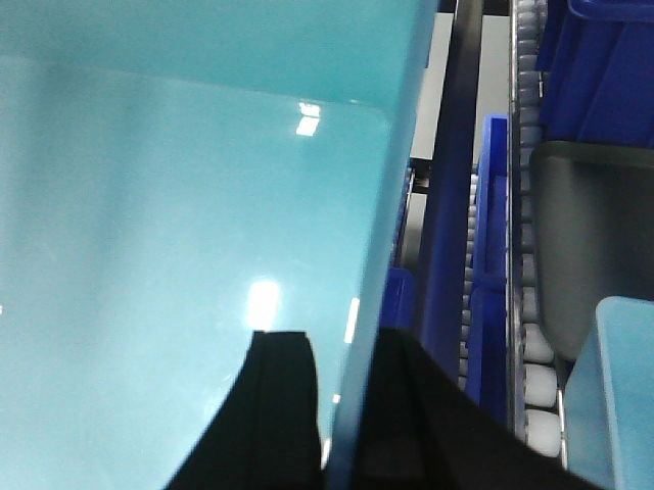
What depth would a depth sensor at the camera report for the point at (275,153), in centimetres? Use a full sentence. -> The camera is separated from the point at (275,153) by 22.1 cm.
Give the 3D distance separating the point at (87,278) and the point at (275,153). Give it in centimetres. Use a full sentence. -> From the point at (87,278) to the point at (275,153) it is 9.4 cm.
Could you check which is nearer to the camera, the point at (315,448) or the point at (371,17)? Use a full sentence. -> Of the point at (315,448) and the point at (371,17), the one in front from the camera's view is the point at (315,448).
